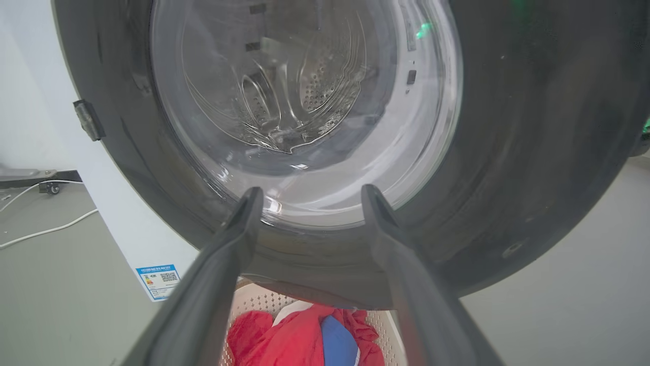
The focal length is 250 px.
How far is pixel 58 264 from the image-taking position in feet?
2.022

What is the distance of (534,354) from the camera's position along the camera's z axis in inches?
19.25

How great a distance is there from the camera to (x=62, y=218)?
0.755 meters

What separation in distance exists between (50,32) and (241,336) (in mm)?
503

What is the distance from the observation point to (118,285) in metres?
0.576

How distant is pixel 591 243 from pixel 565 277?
231 mm

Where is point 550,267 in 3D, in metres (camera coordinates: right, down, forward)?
(0.641, 0.264, 0.673)

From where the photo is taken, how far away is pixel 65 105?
11.26 inches

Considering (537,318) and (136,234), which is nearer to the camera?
(136,234)

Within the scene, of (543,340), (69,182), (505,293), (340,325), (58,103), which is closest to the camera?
(58,103)

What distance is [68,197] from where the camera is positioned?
83.9cm

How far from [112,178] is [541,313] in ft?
2.979

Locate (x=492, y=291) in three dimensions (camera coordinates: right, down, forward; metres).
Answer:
(0.427, 0.295, 0.611)

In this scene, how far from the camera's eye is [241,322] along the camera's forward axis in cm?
44.6

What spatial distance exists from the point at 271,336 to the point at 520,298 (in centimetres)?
60.5

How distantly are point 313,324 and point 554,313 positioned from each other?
59.9 cm

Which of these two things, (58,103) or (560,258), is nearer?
(58,103)

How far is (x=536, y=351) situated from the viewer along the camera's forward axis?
1.620 feet

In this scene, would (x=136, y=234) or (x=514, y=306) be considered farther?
(x=514, y=306)

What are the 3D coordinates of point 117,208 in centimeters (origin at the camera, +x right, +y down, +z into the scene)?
(-31.9, 5.3, 37.8)

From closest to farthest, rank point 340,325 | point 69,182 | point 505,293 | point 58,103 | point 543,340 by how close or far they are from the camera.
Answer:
1. point 58,103
2. point 340,325
3. point 543,340
4. point 505,293
5. point 69,182

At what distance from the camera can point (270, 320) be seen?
473 mm

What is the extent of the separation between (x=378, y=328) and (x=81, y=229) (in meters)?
0.883
